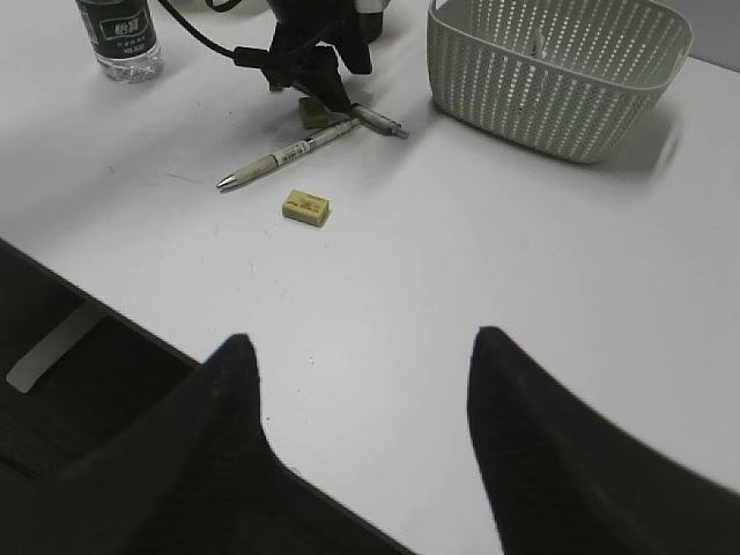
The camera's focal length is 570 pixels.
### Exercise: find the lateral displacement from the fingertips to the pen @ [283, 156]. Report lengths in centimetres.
Left: 6.3 centimetres

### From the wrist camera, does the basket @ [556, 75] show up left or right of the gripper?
Right

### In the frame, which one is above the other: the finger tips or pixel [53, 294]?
Pixel [53, 294]

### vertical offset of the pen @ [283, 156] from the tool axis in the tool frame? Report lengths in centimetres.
Down: 4.9 centimetres

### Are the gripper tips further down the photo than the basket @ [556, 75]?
Yep

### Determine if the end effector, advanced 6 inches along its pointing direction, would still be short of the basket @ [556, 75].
Yep

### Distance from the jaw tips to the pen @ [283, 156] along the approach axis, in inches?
14.6 inches

